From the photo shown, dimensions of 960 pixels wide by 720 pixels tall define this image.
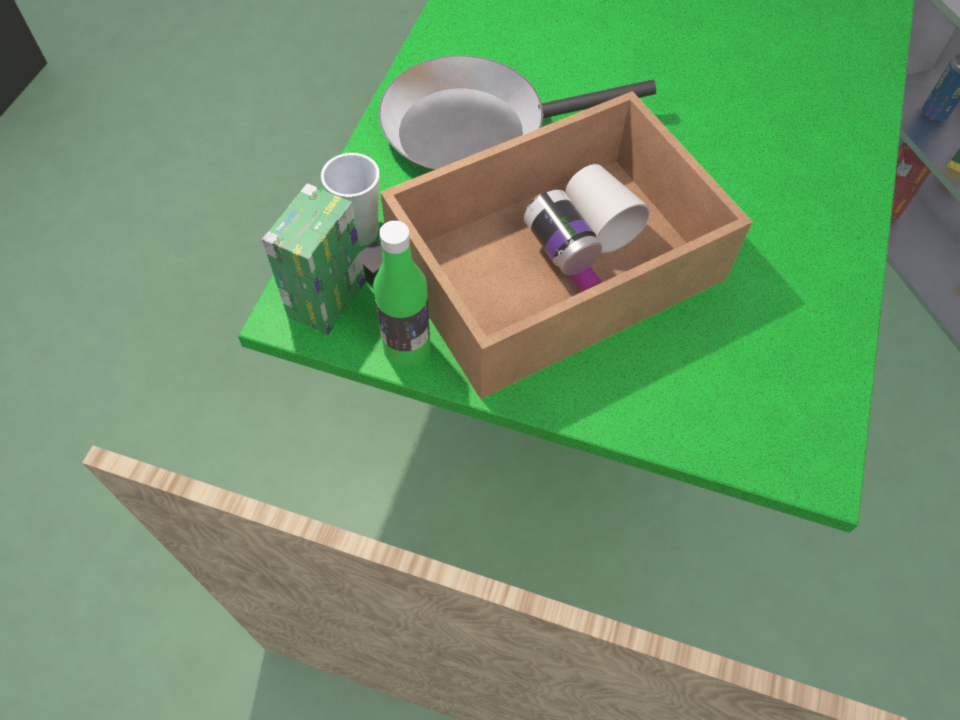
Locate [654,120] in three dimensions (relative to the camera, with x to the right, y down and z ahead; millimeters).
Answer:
(232, -318, 1114)

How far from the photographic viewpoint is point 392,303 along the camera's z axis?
0.93 m

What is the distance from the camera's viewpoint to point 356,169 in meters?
1.10

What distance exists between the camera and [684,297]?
1108mm

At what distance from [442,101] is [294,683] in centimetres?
108.8

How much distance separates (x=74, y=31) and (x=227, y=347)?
4.119 feet

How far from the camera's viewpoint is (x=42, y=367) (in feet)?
6.28

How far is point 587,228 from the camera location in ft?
3.47

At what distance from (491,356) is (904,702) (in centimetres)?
119.8

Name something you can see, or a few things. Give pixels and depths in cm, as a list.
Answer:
- cup (355, 180): 111.7 cm
- pan (471, 108): 128.3 cm

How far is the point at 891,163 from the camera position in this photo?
49.05 inches

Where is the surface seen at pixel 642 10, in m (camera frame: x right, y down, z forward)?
(0.274, -0.589, 1.413)

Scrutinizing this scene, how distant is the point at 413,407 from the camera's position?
6.167 ft

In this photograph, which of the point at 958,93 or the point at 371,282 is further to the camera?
the point at 958,93

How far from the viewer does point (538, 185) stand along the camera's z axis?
3.881 ft

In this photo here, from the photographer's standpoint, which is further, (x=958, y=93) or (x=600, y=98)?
(x=958, y=93)

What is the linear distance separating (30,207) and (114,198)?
20.9 cm
